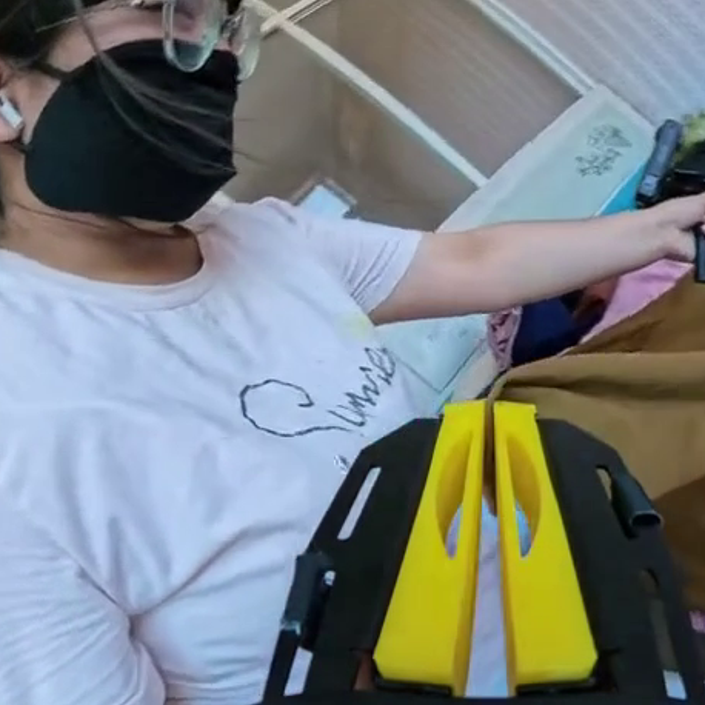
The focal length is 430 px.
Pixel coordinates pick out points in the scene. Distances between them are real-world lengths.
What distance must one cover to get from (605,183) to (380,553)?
2295 millimetres

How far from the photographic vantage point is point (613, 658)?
0.045 m

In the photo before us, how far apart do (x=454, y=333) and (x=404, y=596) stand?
1.744m

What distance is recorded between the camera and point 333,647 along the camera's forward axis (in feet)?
0.195

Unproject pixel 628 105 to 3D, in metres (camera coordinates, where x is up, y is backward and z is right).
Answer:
(1.460, -1.878, 1.434)

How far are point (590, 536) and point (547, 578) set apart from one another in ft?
0.041

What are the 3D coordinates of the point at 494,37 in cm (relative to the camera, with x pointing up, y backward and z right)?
(195.9, -218.3, 72.6)

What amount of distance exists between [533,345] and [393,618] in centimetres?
111.6

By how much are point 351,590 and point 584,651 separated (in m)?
0.040

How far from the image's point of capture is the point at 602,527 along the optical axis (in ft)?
0.218

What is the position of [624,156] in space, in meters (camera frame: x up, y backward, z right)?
(1.076, -1.822, 1.333)

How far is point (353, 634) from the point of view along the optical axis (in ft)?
0.199

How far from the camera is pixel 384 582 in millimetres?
69

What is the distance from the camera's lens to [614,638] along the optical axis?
4.7 cm

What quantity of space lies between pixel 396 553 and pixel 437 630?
0.058ft

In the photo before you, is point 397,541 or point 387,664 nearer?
point 387,664

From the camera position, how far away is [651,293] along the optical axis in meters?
0.833

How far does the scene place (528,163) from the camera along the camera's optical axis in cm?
186.7

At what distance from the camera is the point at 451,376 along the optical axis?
1730mm
